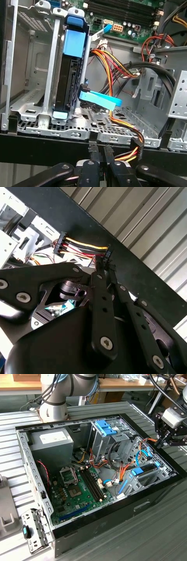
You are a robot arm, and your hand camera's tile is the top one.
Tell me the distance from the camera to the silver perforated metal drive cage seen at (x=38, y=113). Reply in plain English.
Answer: The picture puts the silver perforated metal drive cage seen at (x=38, y=113) at a depth of 18.5 cm.
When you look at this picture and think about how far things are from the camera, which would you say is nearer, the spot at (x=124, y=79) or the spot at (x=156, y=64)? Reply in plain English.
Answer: Between the spot at (x=156, y=64) and the spot at (x=124, y=79), the nearer to the camera turns out to be the spot at (x=156, y=64).
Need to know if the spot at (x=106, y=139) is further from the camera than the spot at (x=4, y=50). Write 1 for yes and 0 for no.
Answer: 1
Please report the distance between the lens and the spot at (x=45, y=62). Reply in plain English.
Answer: Looking through the camera, the spot at (x=45, y=62) is about 31.6 cm away.
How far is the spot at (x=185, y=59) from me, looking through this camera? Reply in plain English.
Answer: In camera coordinates, the spot at (x=185, y=59) has a depth of 23.3 cm.
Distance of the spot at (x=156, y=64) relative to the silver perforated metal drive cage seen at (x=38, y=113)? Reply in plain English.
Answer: From the silver perforated metal drive cage seen at (x=38, y=113) to the spot at (x=156, y=64) it is 20.2 cm.
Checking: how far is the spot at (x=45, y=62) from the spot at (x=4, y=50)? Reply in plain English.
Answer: The direct distance between the spot at (x=45, y=62) and the spot at (x=4, y=50) works out to 17.1 cm.
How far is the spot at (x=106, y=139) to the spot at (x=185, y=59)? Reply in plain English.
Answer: The vector from the spot at (x=106, y=139) to the spot at (x=185, y=59) has a length of 16.8 cm.
